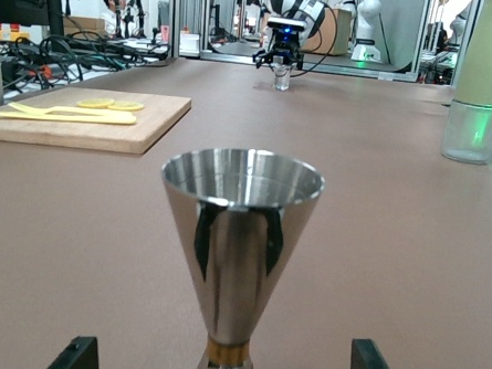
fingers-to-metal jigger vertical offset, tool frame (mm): 53 up
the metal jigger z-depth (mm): 110
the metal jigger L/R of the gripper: right
